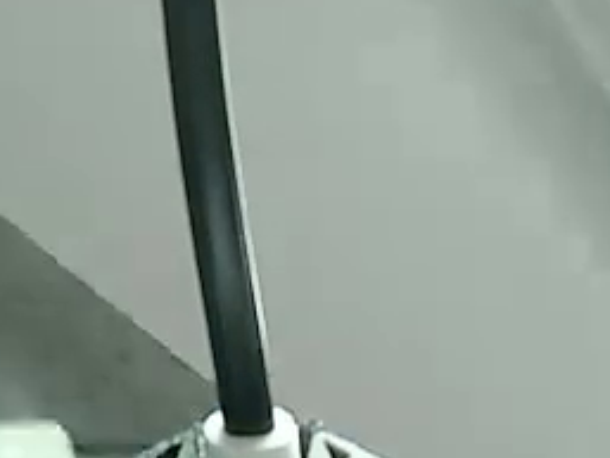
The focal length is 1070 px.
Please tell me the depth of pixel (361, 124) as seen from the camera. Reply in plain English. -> It's roughly 46.3 centimetres from the lens.
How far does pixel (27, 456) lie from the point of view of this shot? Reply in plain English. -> It's roughly 33.0 centimetres from the lens.
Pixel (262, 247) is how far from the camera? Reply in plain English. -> Its depth is about 49.7 centimetres.
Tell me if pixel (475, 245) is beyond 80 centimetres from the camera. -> No
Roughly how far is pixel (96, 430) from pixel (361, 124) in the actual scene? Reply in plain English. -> Close to 17.1 centimetres.
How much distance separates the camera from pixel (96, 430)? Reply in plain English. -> The camera is 43.1 centimetres from pixel (96, 430).
